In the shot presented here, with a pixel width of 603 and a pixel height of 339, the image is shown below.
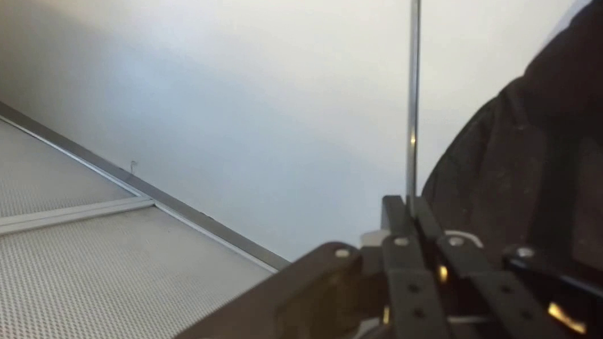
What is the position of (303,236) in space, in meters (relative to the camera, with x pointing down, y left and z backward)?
(0.080, -0.003, -0.495)

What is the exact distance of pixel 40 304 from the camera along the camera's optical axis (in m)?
0.316

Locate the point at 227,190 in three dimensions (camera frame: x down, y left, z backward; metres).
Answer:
(0.026, 0.091, -0.527)

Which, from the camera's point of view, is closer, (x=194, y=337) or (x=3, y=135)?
(x=194, y=337)

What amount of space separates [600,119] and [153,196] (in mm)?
484

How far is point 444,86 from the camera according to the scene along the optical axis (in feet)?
1.386

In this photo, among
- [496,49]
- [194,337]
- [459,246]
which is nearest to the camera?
[194,337]

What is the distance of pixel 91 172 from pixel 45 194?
3.40 inches

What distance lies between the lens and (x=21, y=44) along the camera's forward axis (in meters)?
0.612

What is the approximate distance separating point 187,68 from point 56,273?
28.2cm

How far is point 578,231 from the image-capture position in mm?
171

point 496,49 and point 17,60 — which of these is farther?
point 17,60

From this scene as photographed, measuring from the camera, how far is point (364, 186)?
46.2 cm

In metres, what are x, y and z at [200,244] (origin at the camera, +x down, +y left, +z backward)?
(0.083, 0.111, -0.468)

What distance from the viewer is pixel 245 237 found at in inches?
20.53

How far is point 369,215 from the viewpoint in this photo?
46.2cm

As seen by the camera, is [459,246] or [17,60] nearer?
[459,246]

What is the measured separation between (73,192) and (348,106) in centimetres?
32.1

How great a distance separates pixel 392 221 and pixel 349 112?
0.329 metres

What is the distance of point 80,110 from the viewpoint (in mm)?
594

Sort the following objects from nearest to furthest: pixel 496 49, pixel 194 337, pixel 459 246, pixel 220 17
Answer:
pixel 194 337 → pixel 459 246 → pixel 496 49 → pixel 220 17

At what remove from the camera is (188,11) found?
52.1 centimetres

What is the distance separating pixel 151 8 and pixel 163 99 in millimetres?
113
